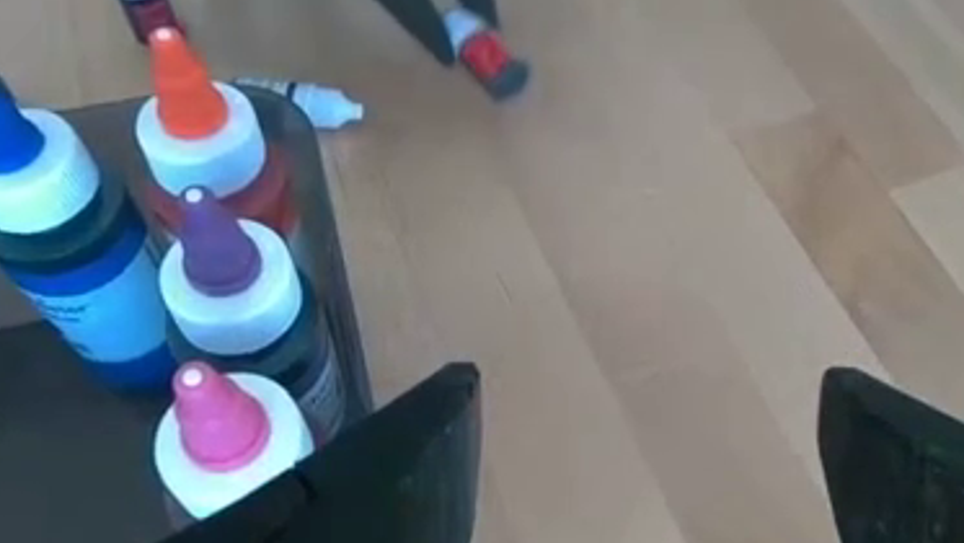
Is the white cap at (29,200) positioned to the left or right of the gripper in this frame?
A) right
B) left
B
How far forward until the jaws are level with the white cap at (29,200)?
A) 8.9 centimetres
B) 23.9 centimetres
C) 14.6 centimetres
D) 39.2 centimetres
A
